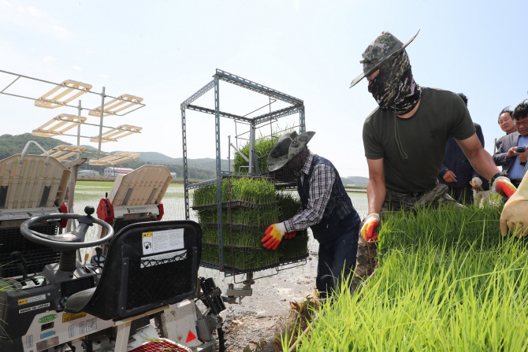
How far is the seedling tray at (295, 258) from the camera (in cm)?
360.9
